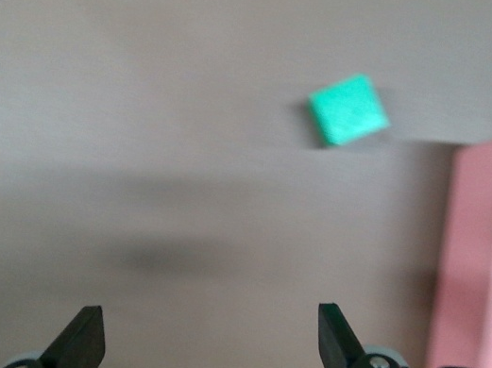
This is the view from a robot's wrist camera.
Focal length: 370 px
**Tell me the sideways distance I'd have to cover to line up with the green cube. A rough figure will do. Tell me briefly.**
Looks like 11 cm right.

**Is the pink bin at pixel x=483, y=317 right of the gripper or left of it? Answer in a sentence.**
For the pink bin, it's right.

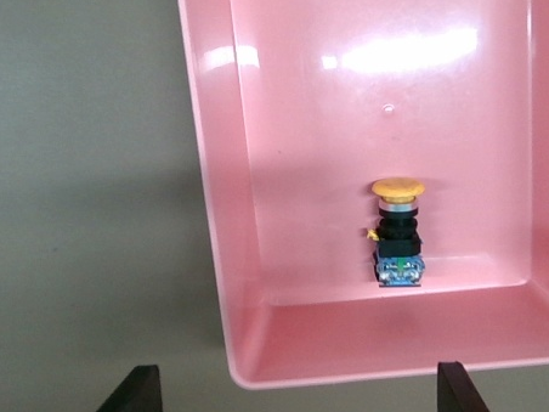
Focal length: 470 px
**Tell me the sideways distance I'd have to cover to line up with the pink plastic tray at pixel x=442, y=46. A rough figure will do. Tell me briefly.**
Looks like 10 cm right.

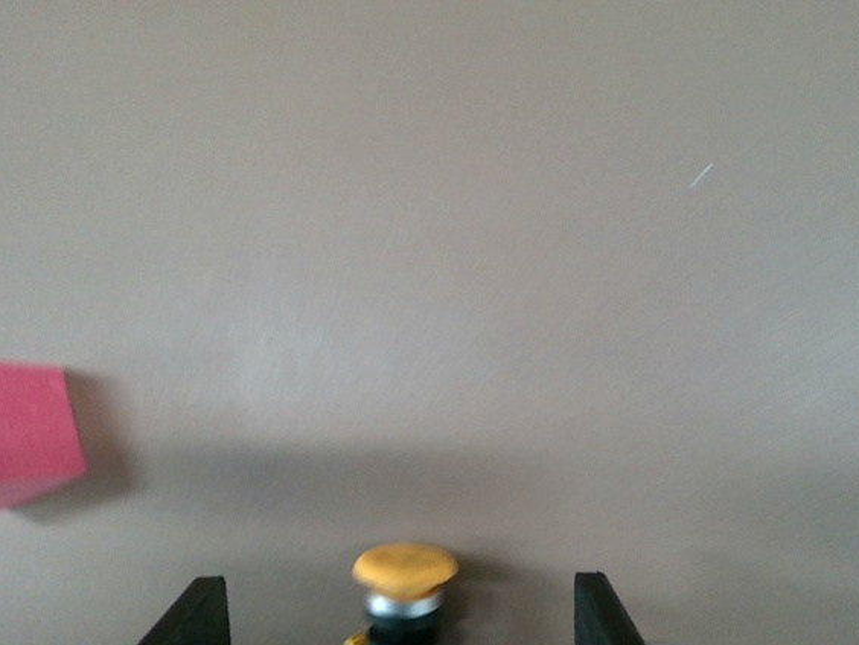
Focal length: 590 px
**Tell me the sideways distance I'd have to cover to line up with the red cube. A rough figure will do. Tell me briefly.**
Looks like 18 cm left.

